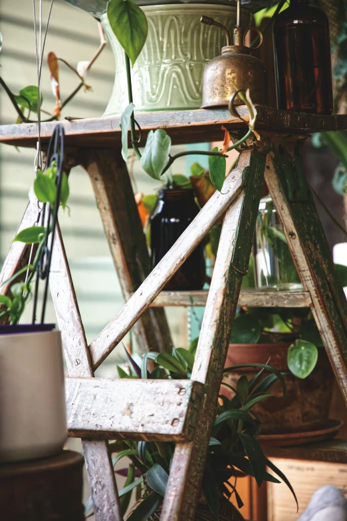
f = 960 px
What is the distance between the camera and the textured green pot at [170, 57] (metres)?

1.705 metres

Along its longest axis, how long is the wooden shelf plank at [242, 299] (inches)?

11.5 inches

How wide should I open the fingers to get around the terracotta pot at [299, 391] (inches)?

9.4 inches

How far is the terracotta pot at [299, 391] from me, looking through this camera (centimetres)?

187.0 centimetres

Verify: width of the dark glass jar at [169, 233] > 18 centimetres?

no

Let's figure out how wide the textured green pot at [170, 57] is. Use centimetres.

23.1 centimetres

